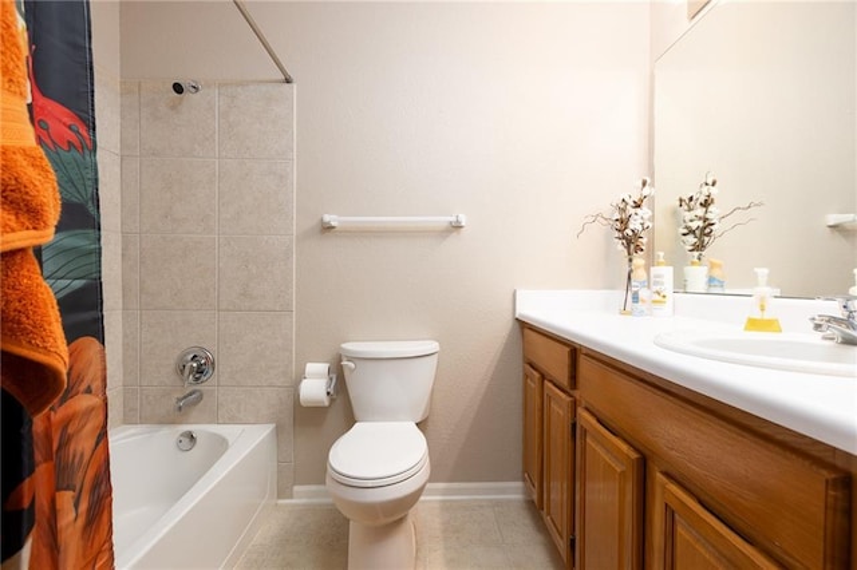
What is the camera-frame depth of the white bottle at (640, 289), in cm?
147.9
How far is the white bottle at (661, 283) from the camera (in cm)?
145.9
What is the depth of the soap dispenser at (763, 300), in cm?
101.8
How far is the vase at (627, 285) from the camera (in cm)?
161.0
